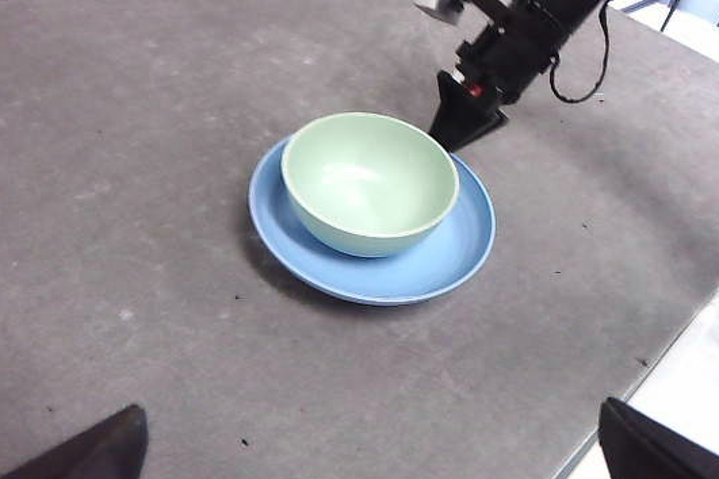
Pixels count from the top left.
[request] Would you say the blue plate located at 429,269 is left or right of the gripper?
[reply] Right
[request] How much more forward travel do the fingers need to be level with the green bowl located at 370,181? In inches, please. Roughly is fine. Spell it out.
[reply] Eighteen inches
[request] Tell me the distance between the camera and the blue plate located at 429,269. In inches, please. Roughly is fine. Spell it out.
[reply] Twenty inches
